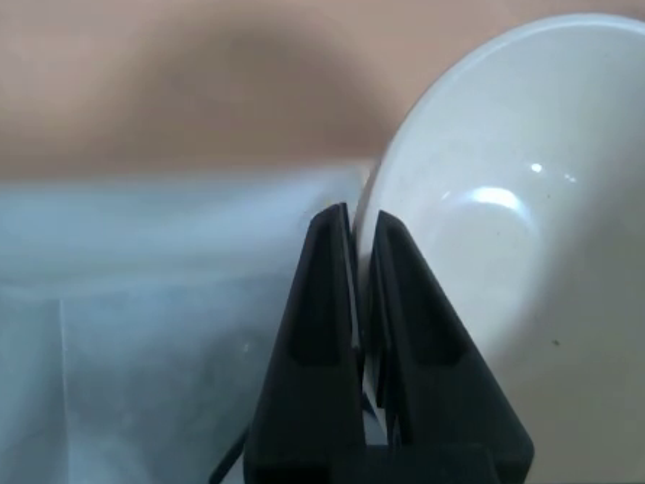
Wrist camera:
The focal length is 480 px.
* **how much farther the surface at (523, 245) is than the surface at (628, 86):** 1.2 in
* **how much farther the surface at (200, 412) is than the surface at (394, 70):** 25.8 in
* **how much farther the surface at (113, 371) is than the surface at (521, 151):** 27.5 in
* **camera depth of the surface at (496, 197):** 6.8 in
* **Euclidean the surface at (628, 86)–the surface at (496, 197):** 2.1 in
